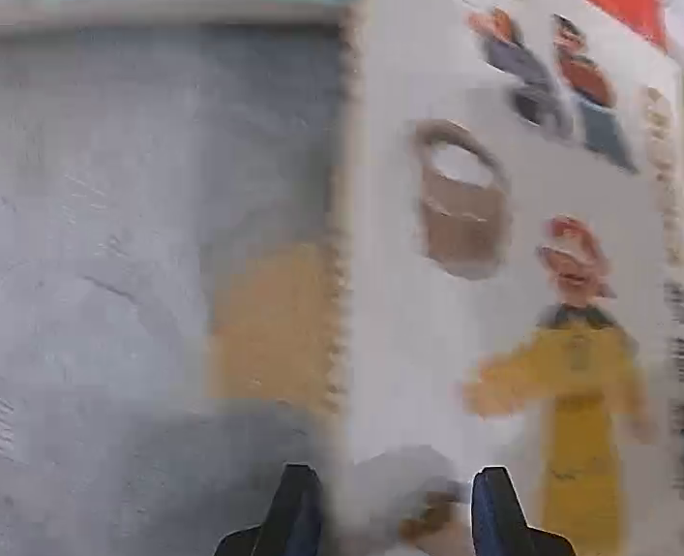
Length of the straight line joining the surface at (177, 297) and the surface at (332, 352)?
A) 7.1cm
B) 1.9cm
C) 3.7cm
D) 13.8cm
C)
what is distance of the surface at (332, 352) to the camera
A) 8.9cm
B) 13.4cm
C) 20.1cm
B)
Check whether the surface at (570, 265) lies at a greater depth than the surface at (36, 555).
A) No
B) Yes
B)
